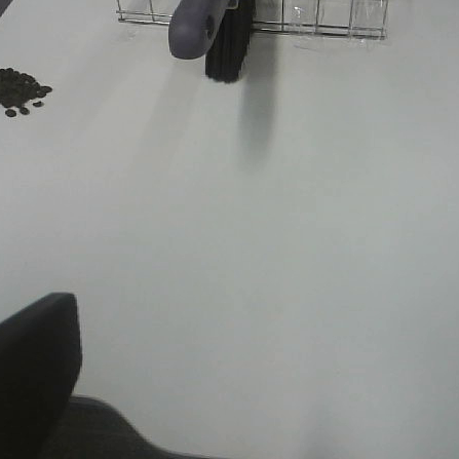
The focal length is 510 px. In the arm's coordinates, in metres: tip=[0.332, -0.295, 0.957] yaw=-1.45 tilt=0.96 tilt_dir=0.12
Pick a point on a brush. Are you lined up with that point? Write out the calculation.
Brush: at (213, 8)
Where the gripper would land, going straight down: below the image
Offset right in the image ≈ -0.045 m
Offset up in the image ≈ 0.274 m
Image right, in the arm's axes = (cos(yaw), sin(yaw)) = (cos(-1.45), sin(-1.45)) = (0.121, -0.993)
Image up, in the arm's axes = (-sin(yaw), cos(yaw)) = (0.993, 0.121)
Move = offset right × image right + offset up × image up = -0.045 × (0.121, -0.993) + 0.274 × (0.993, 0.121) = (0.267, 0.078) m
Target = tip + move = (0.332, -0.295) + (0.267, 0.078) = (0.599, -0.217) m
Distance to move = √(0.267² + 0.078²) = 0.278 m
Lined up (within 0.02 m)? 0.278 ≥ 0.02, so no
